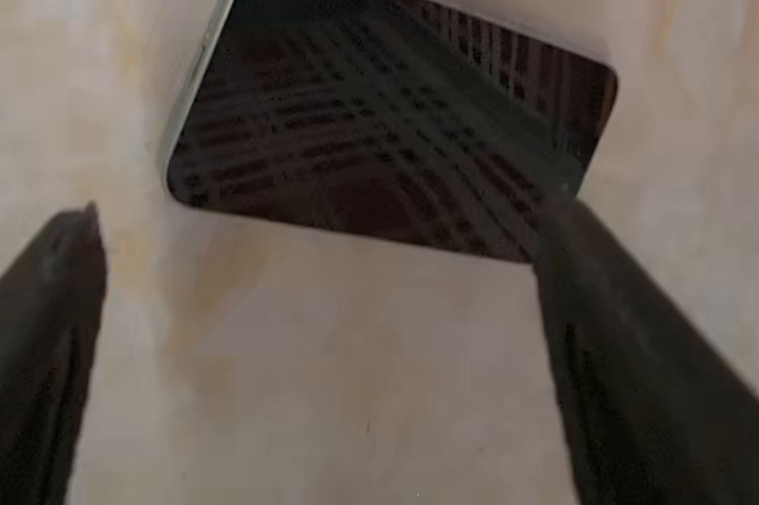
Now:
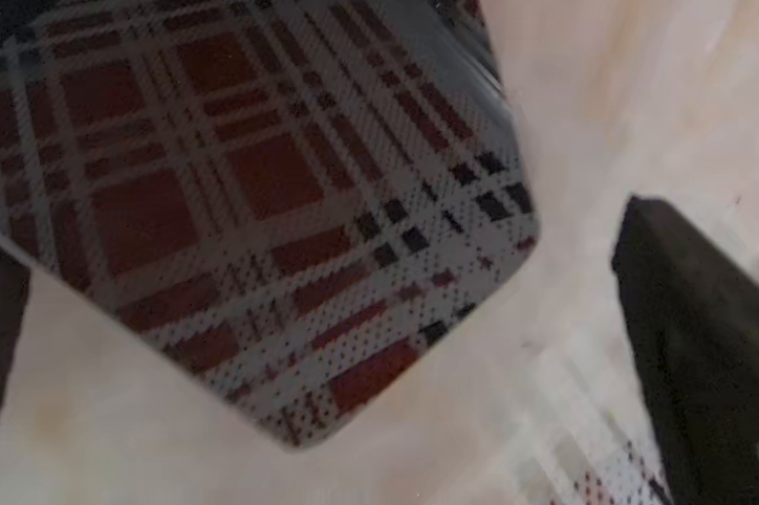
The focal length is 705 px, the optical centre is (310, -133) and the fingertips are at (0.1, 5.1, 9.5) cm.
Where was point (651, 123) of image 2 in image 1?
[709, 91]
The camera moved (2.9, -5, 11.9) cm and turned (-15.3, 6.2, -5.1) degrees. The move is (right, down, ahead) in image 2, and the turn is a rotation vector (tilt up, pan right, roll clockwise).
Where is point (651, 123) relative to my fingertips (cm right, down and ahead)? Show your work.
Match in image 1: (709, 91)
Lens distortion: small
Corrected for the turn = (709, 91) rotated by (15.3, -6.2, 5.1) degrees = (586, -83)
Parallax in y = -83 - 123 = -206 px
Pixels from centre = -83 - (-133) = 50 px
Depth = (focal length × move down - pixels from centre × move ahead) / parallax = (705 × (-5) - 50 × 11.9) / (-206) = (-3525 - 595) / (-206) = -4120 / (-206) = 20.0 cm
Right of the camera ≈ 9.7 cm
Down from the camera ≈ 6.8 cm
From the fingertips = (right, down, depth) - fingertips = (9.7, 6.8, 20.0) - (0.1, 5.1, 9.5) = (9.6, 1.7, 10.5) cm
Between the fingers? no
